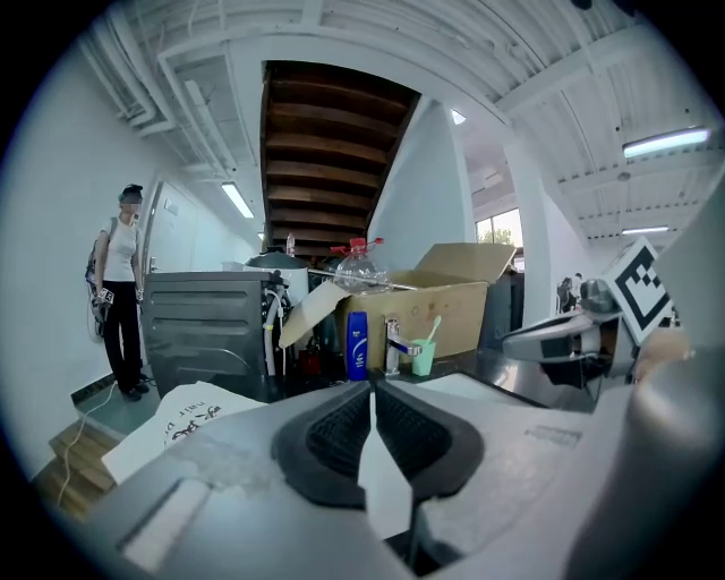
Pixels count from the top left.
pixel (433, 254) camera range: 1033 mm
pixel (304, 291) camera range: 1305 mm
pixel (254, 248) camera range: 4233 mm
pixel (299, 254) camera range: 2223 mm
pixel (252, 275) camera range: 494 mm
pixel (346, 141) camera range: 1301 mm
